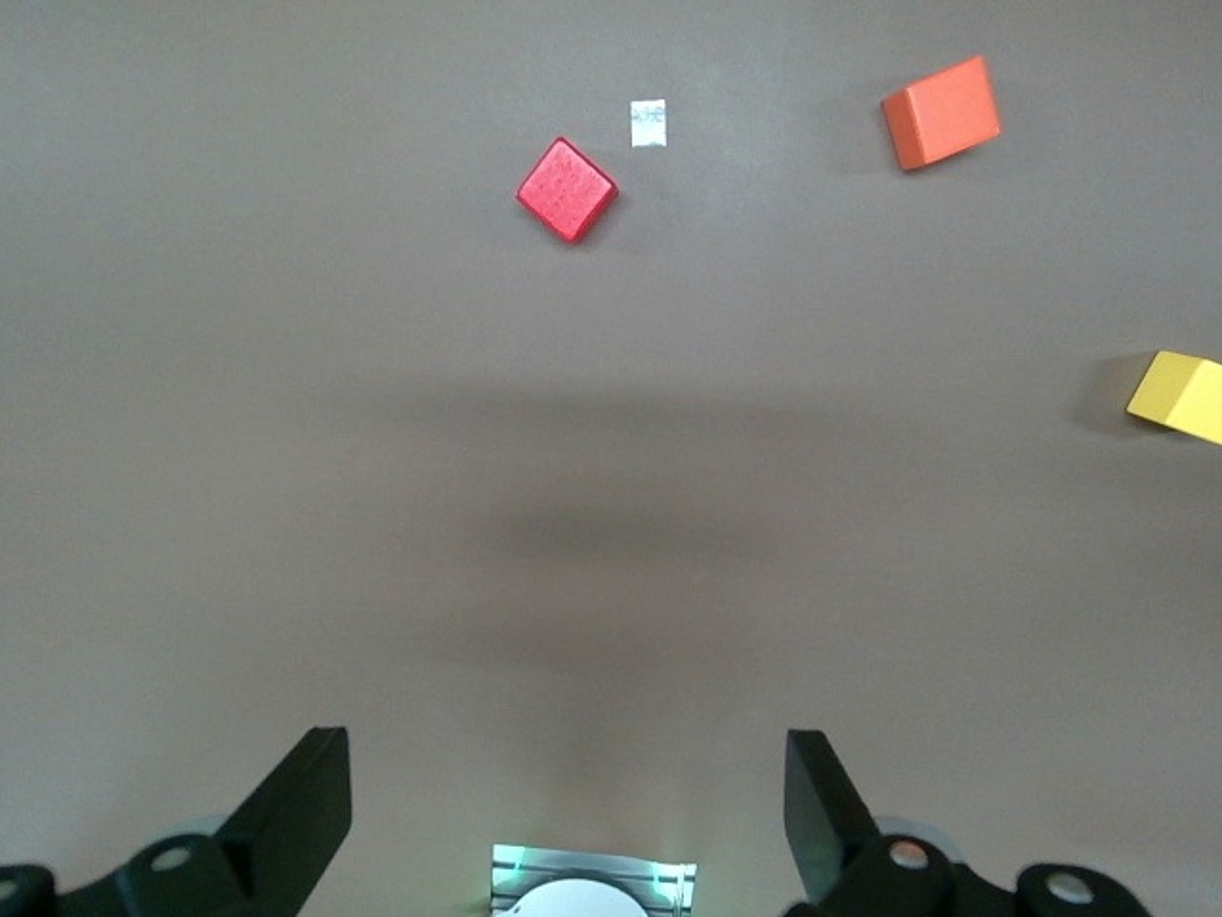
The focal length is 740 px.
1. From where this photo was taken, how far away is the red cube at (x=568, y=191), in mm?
around 490 mm
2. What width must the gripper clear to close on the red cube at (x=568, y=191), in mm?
around 53 mm
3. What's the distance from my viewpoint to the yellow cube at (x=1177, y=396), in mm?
around 513 mm
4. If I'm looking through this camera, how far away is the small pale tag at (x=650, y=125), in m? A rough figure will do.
around 0.51 m
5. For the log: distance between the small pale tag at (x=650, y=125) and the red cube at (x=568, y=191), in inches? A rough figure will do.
around 3 in
